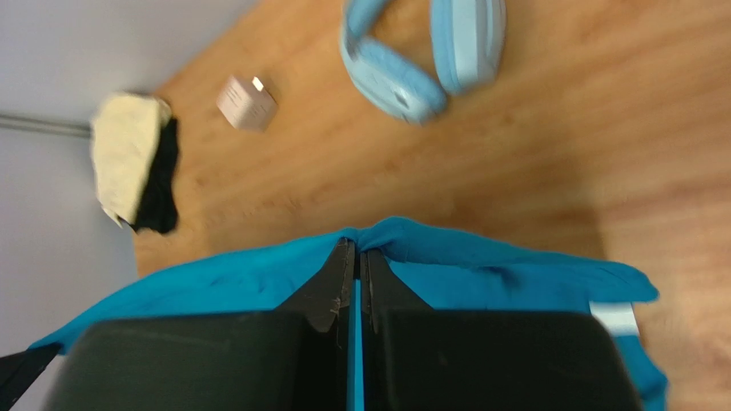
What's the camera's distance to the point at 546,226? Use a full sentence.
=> In camera coordinates, the point at 546,226 has a depth of 37.1 centimetres.
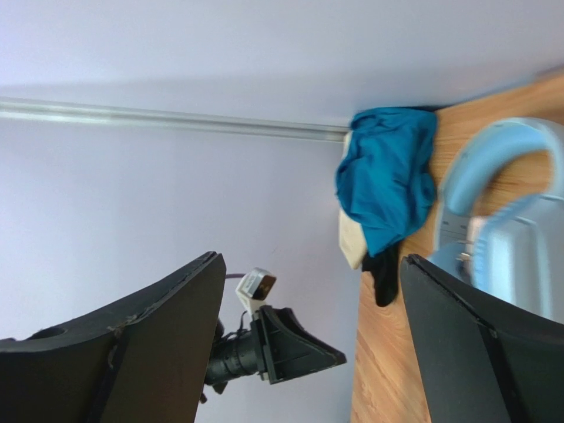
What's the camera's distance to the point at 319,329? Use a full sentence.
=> In camera coordinates, the point at 319,329 has a depth of 90.3 centimetres.
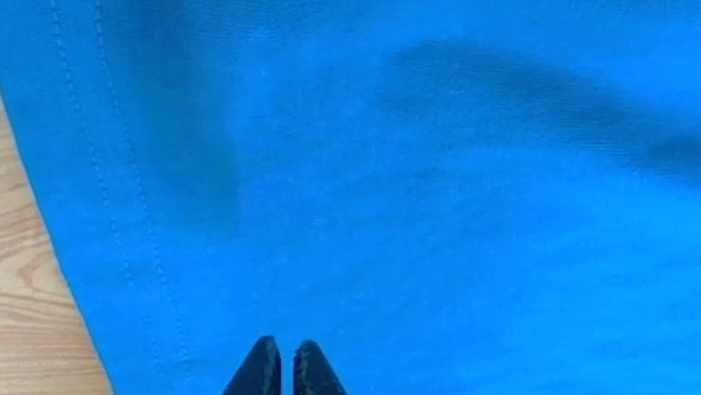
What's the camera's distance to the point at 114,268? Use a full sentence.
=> In camera coordinates, the point at 114,268 has a depth of 17.7 centimetres.
